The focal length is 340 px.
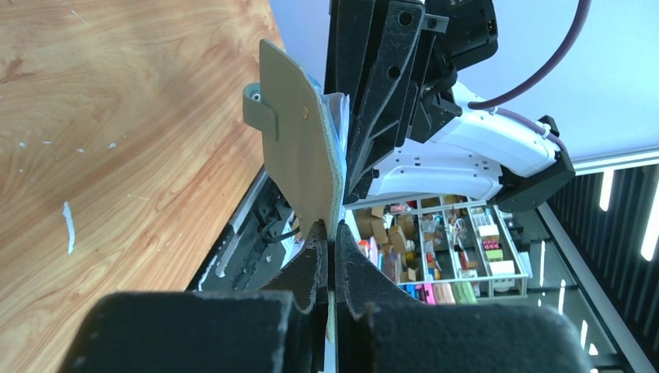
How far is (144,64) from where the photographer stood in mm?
302

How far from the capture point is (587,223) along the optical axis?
4.20 m

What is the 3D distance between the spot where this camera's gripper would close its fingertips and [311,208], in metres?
0.02

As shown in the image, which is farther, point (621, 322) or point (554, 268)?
point (554, 268)

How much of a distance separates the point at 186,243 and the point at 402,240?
4.20m

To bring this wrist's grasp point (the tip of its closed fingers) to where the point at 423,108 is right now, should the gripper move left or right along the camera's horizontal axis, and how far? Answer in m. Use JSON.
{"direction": "right", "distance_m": 0.090}

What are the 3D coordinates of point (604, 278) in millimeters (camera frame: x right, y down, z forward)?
(3313, 1092, 4081)

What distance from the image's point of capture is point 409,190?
0.49 meters

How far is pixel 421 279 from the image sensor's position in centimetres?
457.7

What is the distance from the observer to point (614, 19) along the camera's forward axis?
580 mm

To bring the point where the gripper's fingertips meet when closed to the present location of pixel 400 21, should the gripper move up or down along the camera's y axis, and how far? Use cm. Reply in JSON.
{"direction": "up", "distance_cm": 12.2}

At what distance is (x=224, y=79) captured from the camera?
0.43 metres

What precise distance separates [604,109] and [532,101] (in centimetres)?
14.3

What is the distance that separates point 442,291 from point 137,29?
469.8cm

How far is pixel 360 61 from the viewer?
0.696 feet

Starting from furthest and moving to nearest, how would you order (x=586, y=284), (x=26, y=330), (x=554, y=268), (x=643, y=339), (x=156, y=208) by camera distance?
(x=554, y=268) > (x=586, y=284) > (x=643, y=339) > (x=156, y=208) > (x=26, y=330)

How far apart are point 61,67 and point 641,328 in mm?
5205

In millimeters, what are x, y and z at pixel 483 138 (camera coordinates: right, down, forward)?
(176, -61, 398)

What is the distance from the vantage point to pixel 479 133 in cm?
39.0

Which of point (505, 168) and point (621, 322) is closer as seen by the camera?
point (505, 168)

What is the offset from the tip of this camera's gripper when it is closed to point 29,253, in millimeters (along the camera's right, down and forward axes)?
(-178, 20, 45)

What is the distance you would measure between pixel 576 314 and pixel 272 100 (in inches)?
208.07

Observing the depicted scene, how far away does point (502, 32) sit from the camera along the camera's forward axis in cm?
61.9

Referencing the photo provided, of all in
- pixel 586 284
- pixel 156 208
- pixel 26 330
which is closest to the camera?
pixel 26 330

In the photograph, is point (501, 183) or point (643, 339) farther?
point (643, 339)

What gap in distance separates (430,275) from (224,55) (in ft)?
15.15

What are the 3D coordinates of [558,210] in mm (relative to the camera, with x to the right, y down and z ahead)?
(3154, 289, 4713)
